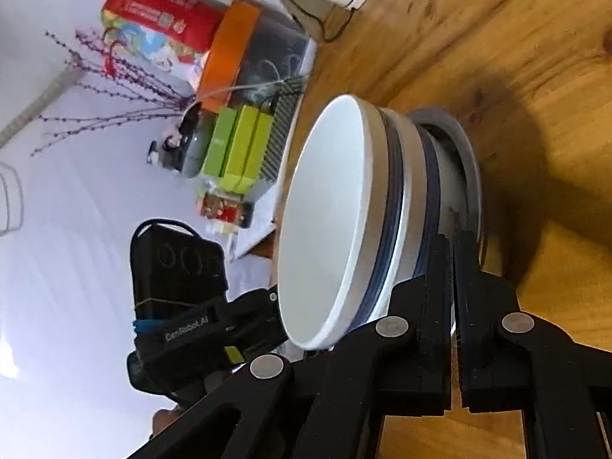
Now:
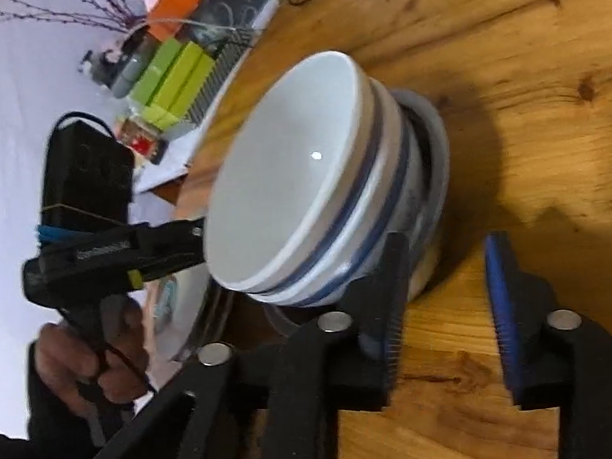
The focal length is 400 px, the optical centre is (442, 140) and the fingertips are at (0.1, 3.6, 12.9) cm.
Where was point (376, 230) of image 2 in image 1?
[423, 252]
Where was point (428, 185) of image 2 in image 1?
[466, 195]
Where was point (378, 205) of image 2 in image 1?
[418, 231]
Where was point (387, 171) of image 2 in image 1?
[417, 196]
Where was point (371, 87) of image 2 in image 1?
[384, 121]
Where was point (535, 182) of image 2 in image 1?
[584, 157]
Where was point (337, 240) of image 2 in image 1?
[387, 274]
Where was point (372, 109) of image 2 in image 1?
[387, 143]
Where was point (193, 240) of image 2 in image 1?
[272, 305]
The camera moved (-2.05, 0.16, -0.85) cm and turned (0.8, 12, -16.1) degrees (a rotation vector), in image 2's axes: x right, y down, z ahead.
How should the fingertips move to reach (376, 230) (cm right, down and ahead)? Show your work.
In image 1: (423, 252)
Lens distortion: small
Corrected for the turn = (423, 252) rotated by (-0.8, -12, 16.1) degrees = (305, 241)
Disparity in x = 305 - 376 = -71 px
Pixels from centre = 305 - 442 = -137 px
Depth = (focal length * move right - pixels from centre * move ahead) / disparity = (400 * (-2.05) - (-137) * (-0.85)) / (-71) = (-820 - 116.45) / (-71) = -936.45 / (-71) = 13.2 cm
Right of the camera ~ -2.3 cm
Down from the camera ~ 3.1 cm
From the fingertips = (right, down, depth) - fingertips = (-2.3, 3.1, 13.2) - (0.1, 3.6, 12.9) = (-2.4, -0.5, 0.3) cm
Between the fingers? maybe
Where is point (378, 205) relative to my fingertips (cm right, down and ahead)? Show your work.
In image 1: (418, 231)
Lens distortion: small
Corrected for the turn = (418, 231) rotated by (-0.8, -12, 16.1) degrees = (306, 218)
Disparity in x = 306 - 378 = -72 px
Pixels from centre = 306 - 442 = -136 px
Depth = (focal length * move right - pixels from centre * move ahead) / disparity = (400 * (-2.05) - (-136) * (-0.85)) / (-72) = (-820 - 115.6) / (-72) = -935.6 / (-72) = 13.0 cm
Right of the camera = (x - centre x) * depth / focal length = (378 - 442) * 13.0 / 400 = -2.1 cm
Down from the camera = (y - centre y) * depth / focal length = (205 - 140) * 13.0 / 400 = 2.1 cm
From the fingertips = (right, down, depth) - fingertips = (-2.1, 2.1, 13.0) - (0.1, 3.6, 12.9) = (-2.2, -1.5, 0.1) cm
Between the fingers? maybe
